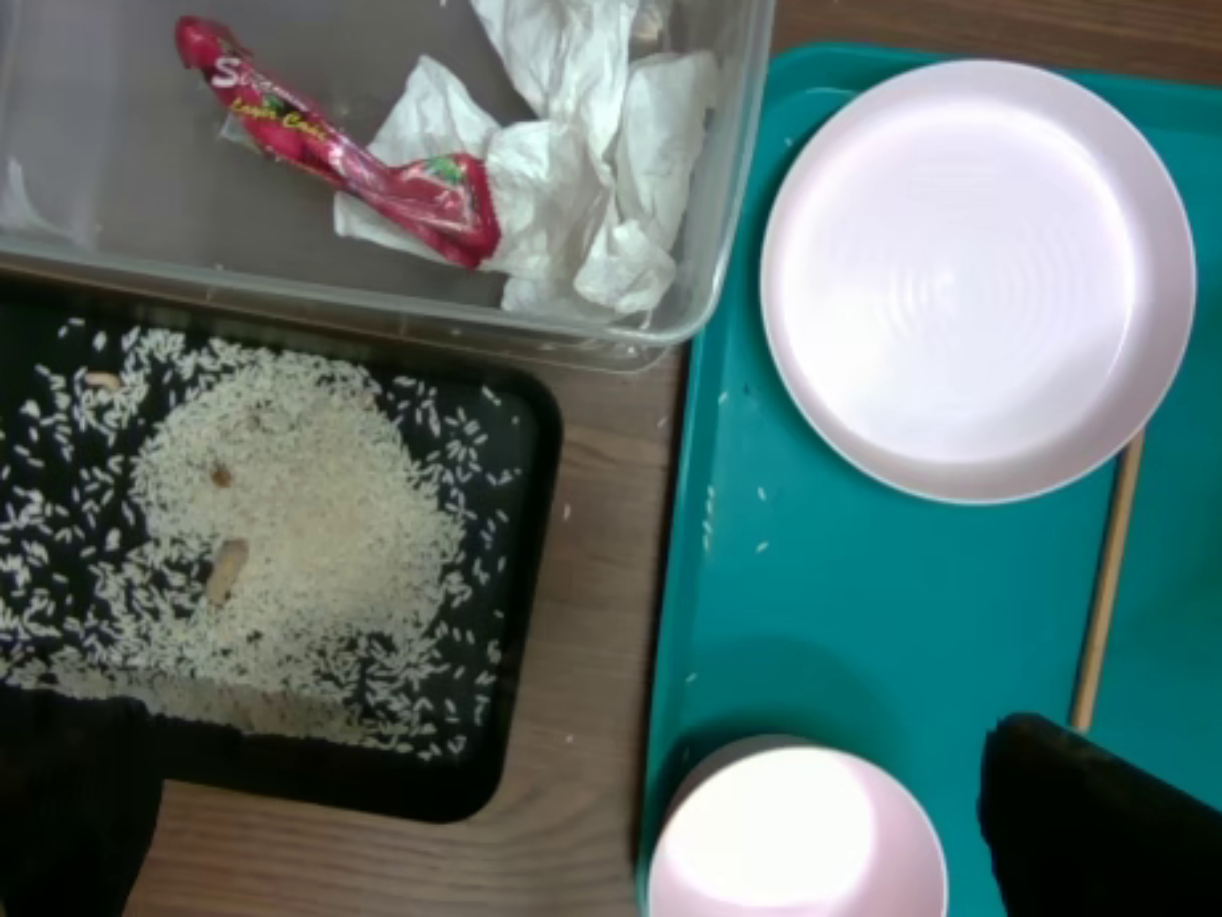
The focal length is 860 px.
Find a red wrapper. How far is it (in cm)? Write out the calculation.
Location: (428, 192)
Edges: (177, 46), (499, 230)
Size in pixels = sqrt((499 - 177)^2 + (230 - 46)^2) = 371 px
True size: about 13.4 cm
Distance = focal length * true size / size in pixels = 860 * 13.4 / 371 = 31.1 cm
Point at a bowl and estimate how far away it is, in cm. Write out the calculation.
Location: (799, 836)
Edges: (666, 826), (931, 826)
Size in pixels = 931 - 666 = 265 px
True size: about 10.6 cm
Distance = focal length * true size / size in pixels = 860 * 10.6 / 265 = 34.4 cm
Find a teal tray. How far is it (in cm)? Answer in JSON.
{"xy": [870, 637], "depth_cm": 38.5}
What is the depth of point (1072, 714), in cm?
38.7
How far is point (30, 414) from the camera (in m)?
0.37
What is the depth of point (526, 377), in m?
0.38
